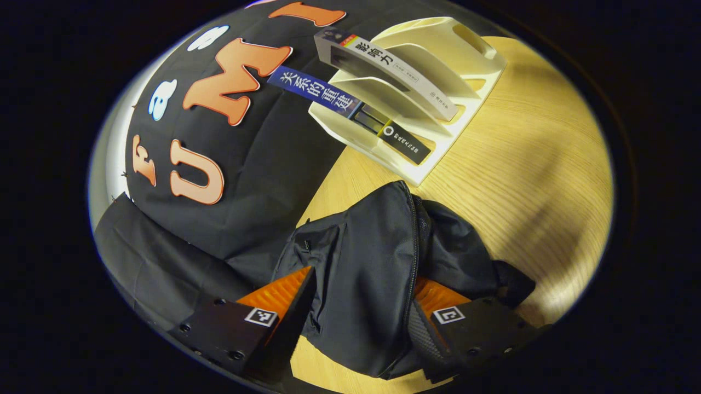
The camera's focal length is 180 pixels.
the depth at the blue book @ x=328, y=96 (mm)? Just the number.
173
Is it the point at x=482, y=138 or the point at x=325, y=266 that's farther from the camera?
point at x=325, y=266
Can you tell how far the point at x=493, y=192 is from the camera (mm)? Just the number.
127
